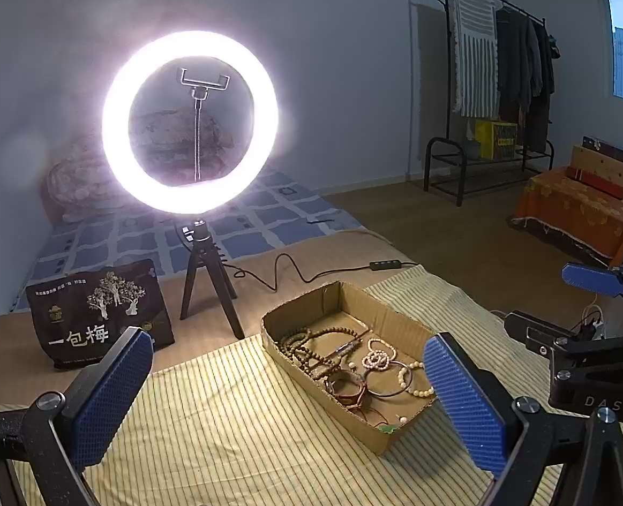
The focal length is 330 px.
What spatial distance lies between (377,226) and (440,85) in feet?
4.39

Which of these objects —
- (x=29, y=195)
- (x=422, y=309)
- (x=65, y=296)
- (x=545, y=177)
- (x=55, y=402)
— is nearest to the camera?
(x=55, y=402)

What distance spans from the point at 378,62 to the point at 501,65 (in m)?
0.92

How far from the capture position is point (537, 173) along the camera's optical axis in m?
2.61

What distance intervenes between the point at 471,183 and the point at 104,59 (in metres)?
2.46

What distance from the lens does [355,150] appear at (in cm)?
206.3

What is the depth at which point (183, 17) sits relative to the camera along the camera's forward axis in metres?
1.25

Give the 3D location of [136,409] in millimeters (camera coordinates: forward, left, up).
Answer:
(383, 243, -227)

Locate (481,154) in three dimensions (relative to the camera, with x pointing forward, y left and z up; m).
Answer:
(2.031, -1.207, 0.674)

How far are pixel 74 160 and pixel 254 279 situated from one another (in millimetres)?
856

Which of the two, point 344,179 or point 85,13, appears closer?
point 85,13

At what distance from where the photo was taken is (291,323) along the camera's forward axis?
1.719ft

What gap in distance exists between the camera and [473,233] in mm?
1598

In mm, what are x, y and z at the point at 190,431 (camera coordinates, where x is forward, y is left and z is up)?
(365, 152, -235)

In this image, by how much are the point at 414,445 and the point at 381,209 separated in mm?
1659

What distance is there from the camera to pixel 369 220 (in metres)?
1.78

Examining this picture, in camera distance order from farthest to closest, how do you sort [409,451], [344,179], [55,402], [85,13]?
[344,179] > [85,13] > [409,451] > [55,402]

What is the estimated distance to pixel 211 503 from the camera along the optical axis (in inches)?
10.99

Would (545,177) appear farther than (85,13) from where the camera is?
Yes

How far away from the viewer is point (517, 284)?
1181 millimetres

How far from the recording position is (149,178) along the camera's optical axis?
393mm

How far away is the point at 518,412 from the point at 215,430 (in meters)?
0.40

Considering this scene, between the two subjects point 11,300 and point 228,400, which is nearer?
point 228,400
